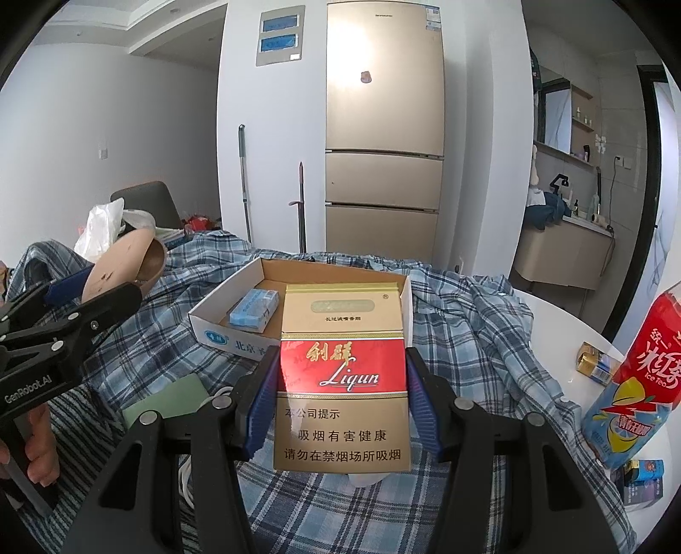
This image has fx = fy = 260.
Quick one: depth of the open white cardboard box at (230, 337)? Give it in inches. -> 9.9in
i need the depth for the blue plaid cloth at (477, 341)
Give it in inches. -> 10.9in
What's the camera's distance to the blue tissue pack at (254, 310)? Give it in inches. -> 11.9in
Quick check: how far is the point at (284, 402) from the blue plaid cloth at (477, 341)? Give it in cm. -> 26.0cm
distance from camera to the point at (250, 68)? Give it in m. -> 1.263m
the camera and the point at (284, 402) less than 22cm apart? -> yes
